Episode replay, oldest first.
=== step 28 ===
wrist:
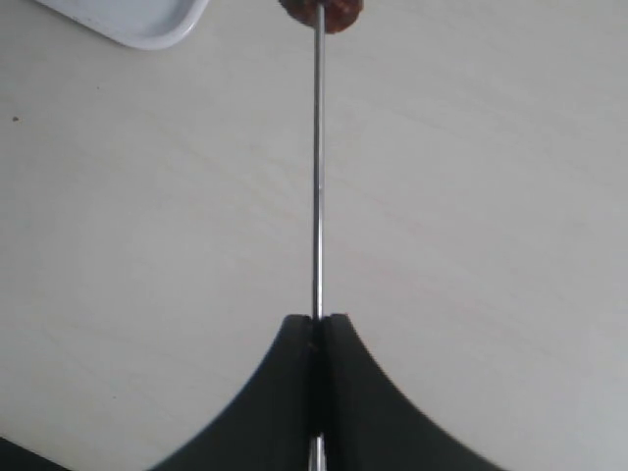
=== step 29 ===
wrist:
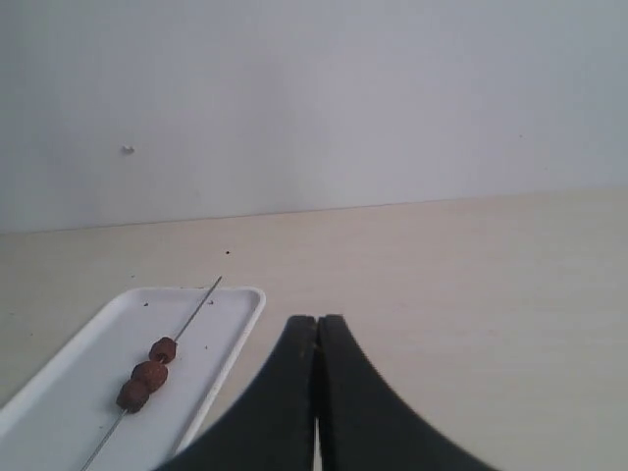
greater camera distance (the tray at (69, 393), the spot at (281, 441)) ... the tray at (69, 393)
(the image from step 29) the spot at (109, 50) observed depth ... 68 centimetres
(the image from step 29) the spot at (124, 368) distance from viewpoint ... 47 centimetres
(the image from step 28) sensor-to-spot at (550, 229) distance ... 28 centimetres
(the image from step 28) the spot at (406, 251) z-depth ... 28 centimetres
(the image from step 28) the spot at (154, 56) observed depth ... 29 centimetres
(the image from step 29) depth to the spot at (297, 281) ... 56 centimetres
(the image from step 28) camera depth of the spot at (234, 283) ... 28 centimetres
